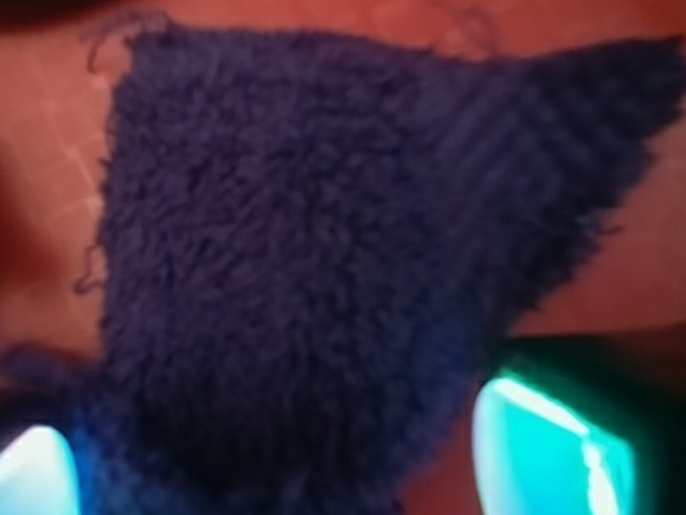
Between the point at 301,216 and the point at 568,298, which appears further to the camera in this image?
the point at 568,298

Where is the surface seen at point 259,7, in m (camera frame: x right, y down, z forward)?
(-0.013, -0.039, 0.080)

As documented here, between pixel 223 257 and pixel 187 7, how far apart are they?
4.4cm

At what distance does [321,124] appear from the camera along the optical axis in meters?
0.063

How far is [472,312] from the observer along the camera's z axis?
66 mm

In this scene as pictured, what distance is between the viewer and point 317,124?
6.2cm

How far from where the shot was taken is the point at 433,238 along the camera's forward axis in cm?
6.4

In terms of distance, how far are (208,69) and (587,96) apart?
0.045 m

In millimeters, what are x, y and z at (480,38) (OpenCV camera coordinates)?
(21, -34, 83)

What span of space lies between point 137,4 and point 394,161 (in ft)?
0.164

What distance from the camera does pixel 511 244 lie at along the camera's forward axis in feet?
0.222

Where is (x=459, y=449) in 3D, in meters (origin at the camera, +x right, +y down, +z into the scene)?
(0.017, 0.028, 0.082)

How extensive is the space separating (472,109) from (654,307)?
0.045 metres

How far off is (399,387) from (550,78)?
0.040m

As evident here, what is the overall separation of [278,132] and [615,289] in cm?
5.6

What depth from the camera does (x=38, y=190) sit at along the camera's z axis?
0.253ft

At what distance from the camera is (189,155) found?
0.063m

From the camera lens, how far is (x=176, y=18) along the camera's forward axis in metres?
0.079

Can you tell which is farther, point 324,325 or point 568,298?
point 568,298

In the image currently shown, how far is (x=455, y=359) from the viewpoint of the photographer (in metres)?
0.065

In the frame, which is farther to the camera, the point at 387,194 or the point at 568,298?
the point at 568,298
